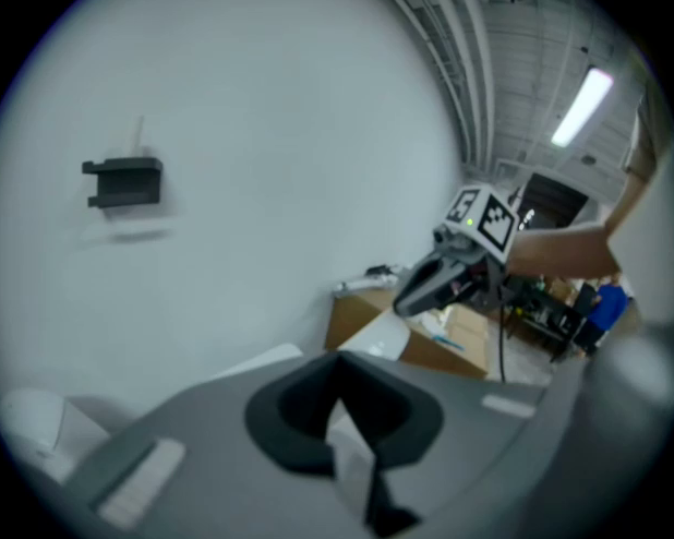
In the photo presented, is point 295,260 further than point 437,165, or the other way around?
point 437,165

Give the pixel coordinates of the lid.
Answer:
(351, 440)

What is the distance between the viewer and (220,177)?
13.66 inches

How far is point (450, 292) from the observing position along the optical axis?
17.9 cm

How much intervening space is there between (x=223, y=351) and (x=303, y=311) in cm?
39.9

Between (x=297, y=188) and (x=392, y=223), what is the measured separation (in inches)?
30.74

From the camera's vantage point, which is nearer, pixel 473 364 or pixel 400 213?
pixel 473 364

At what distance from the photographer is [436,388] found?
50 mm

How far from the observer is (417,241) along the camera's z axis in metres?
1.69

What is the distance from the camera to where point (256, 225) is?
0.47 meters

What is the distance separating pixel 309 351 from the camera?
37.87 inches

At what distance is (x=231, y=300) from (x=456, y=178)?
3.49 metres

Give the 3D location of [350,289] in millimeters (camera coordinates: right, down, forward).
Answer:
(69, 102, 819)

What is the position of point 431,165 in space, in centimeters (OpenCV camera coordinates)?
(88.9, -98.6, 127.6)

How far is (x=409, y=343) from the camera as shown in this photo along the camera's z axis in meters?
0.64

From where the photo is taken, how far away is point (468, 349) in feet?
1.80

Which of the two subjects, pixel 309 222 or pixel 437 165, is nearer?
pixel 309 222

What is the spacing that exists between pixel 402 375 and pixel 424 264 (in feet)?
0.66
